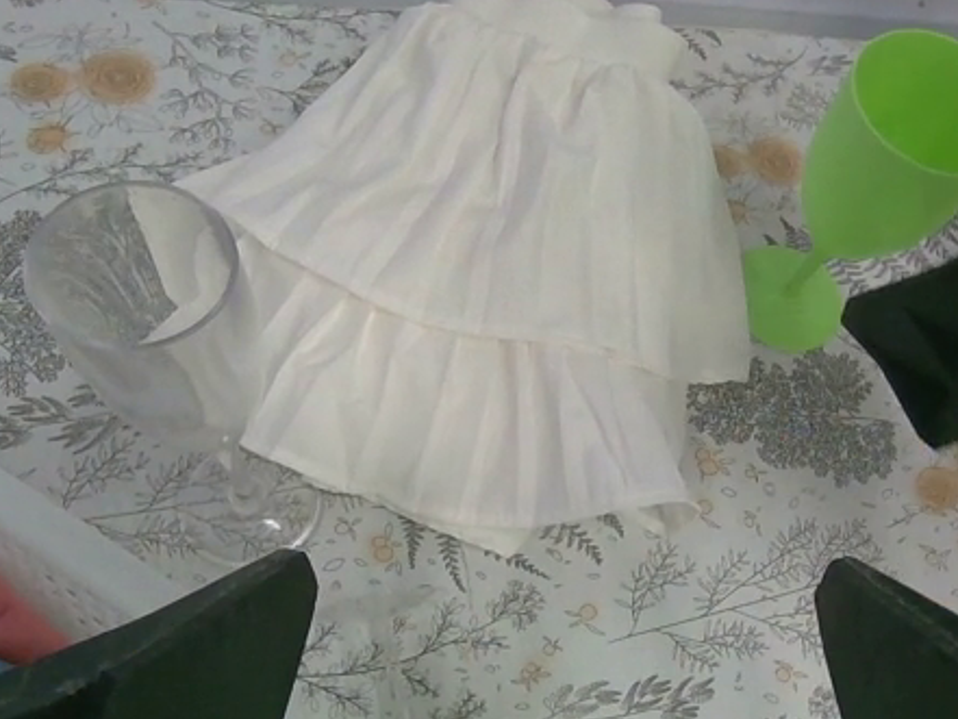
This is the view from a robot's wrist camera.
Viewed in portrait after an anticlockwise quarter-turn, does the lime green goblet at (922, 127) lie toward the top or bottom?

top

From the wrist camera's view, which side of the lime green goblet faces toward the gripper: right or left?

left

